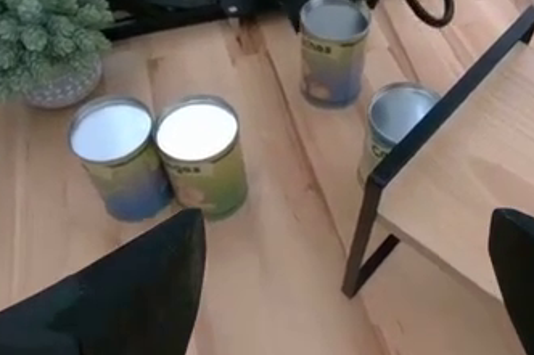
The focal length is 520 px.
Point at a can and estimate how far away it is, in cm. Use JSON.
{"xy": [198, 126], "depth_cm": 41.5}
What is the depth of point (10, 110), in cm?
54.8
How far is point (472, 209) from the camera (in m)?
0.32
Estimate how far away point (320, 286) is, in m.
0.44
